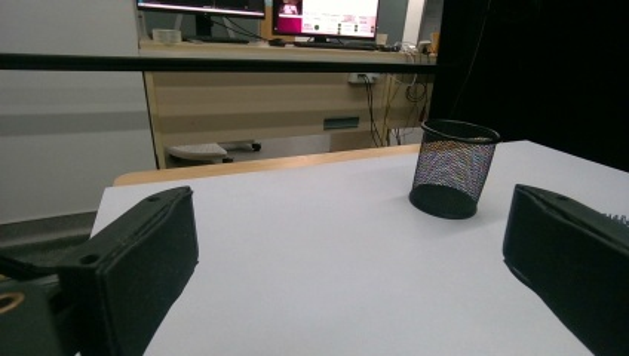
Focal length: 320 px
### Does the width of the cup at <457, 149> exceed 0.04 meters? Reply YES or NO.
YES.

